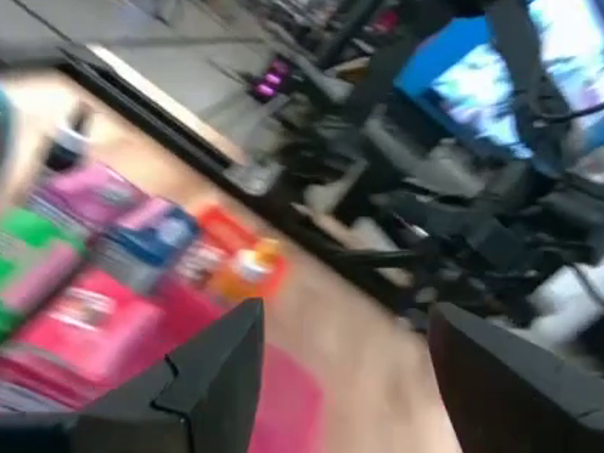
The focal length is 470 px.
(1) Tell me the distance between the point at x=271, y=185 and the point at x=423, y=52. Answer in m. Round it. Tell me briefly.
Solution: About 0.40 meters, straight-line.
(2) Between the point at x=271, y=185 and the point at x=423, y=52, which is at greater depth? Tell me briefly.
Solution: It's the point at x=423, y=52.
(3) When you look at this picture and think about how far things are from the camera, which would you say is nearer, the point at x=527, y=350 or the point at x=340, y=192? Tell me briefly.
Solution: Going with the point at x=527, y=350.
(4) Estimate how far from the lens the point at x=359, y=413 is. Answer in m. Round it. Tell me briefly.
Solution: 0.49 meters or so.
